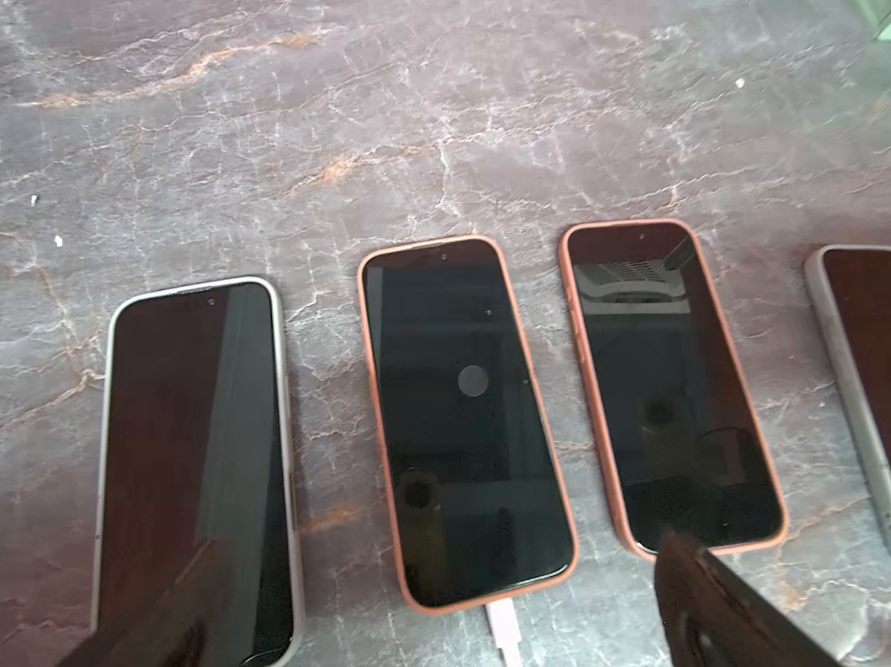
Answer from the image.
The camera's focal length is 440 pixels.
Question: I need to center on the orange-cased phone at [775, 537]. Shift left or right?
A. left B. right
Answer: B

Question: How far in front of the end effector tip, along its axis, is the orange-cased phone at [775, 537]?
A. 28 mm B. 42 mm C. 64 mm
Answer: C

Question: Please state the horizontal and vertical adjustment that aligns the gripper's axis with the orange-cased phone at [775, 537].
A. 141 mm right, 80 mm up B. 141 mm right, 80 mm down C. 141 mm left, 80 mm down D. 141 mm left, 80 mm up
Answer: B

